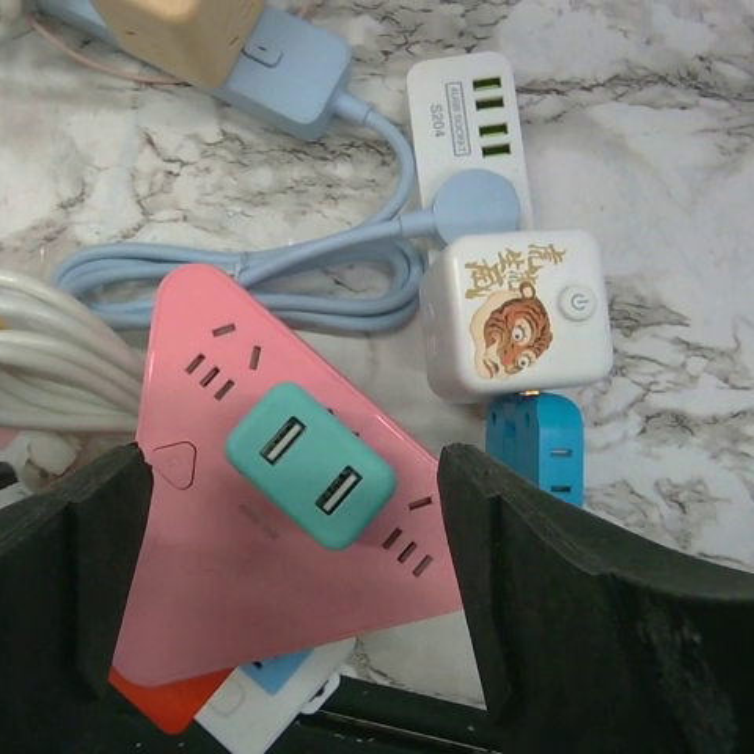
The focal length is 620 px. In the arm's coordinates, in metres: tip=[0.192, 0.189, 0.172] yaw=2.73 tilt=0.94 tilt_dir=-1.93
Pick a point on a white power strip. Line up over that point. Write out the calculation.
White power strip: at (462, 95)
Spot straight below the gripper: (293, 461)
Gap right in the image: about 0.065 m
Gap up in the image: about 0.157 m
Image right, in the arm's axes = (cos(yaw), sin(yaw)) = (cos(2.73), sin(2.73)) = (-0.916, 0.400)
Image up, in the arm's axes = (-sin(yaw), cos(yaw)) = (-0.400, -0.916)
Move = gap right * image right + gap up * image up = 0.065 * (-0.916, 0.400) + 0.157 * (-0.400, -0.916) = (-0.122, -0.118) m
Target = tip + move = (0.192, 0.189) + (-0.122, -0.118) = (0.070, 0.071) m
Distance to move = sqrt((-0.122)^2 + (-0.118)^2) = 0.170 m
Lined up before the move (within 0.02 m)? 0.170 >= 0.02, so no
